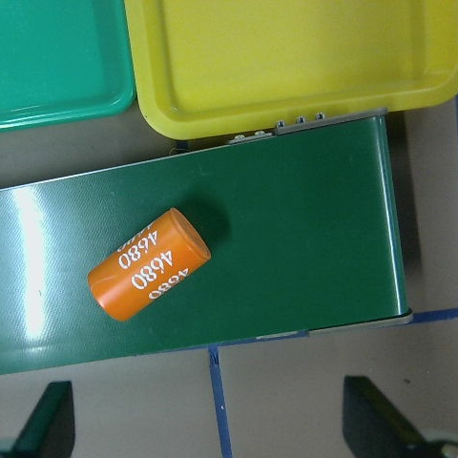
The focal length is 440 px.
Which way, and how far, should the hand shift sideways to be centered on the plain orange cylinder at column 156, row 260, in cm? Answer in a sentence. Measured left/right from the fingertips, the plain orange cylinder at column 156, row 260 sits 2.3 cm to the left.
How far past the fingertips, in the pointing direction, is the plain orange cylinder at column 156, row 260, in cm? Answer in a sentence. The gripper's remaining advance to be level with the plain orange cylinder at column 156, row 260 is 14.5 cm.
